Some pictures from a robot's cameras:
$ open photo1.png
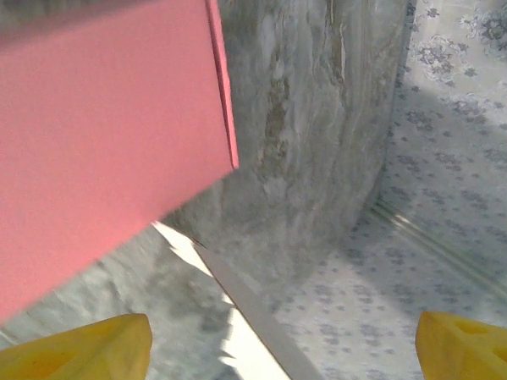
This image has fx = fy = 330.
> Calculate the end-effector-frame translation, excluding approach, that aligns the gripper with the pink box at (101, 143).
Left: 90 mm, then up: 27 mm
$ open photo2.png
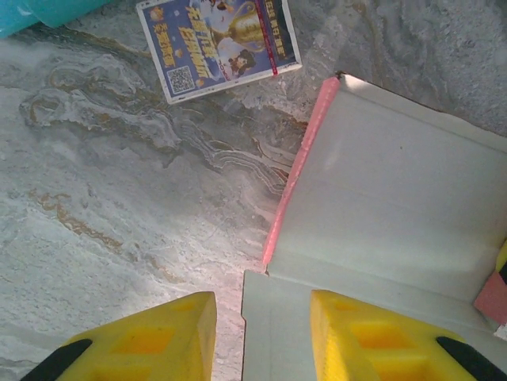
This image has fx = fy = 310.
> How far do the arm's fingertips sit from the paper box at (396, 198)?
Approx. 184 mm
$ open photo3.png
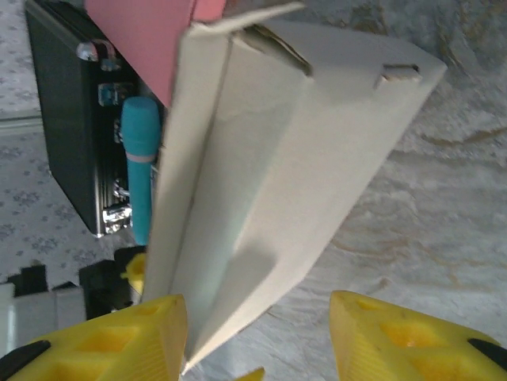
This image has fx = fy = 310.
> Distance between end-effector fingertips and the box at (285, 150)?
Approx. 48 mm
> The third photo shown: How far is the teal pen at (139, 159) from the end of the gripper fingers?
Approx. 322 mm
